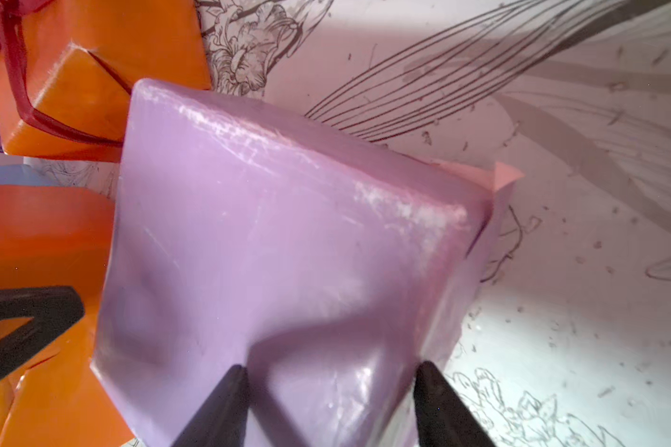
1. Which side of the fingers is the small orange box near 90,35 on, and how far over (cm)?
I need to move sideways to line up with the small orange box near 90,35, and the move is 12.1 centimetres left.
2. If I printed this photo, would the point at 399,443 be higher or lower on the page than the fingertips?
The point at 399,443 is lower in the photo.
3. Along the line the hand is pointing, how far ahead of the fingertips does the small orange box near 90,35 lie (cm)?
Projected onto the approach axis, the distance from the fingertips to the small orange box near 90,35 comes to 11.4 centimetres.
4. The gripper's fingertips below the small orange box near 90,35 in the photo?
Yes.
